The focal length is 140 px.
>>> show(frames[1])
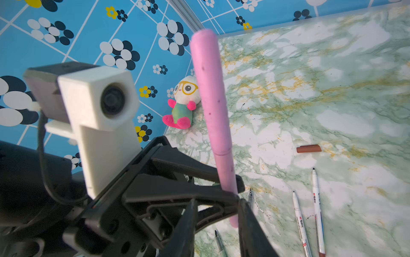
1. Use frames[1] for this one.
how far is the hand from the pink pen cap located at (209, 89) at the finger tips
7.2 cm
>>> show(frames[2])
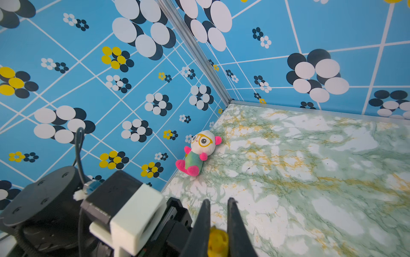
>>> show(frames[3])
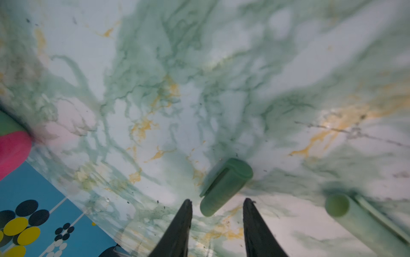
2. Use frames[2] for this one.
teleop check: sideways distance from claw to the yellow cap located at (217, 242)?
Right: 0.1 cm
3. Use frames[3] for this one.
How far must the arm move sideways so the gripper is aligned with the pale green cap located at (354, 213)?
Right: 6.7 cm
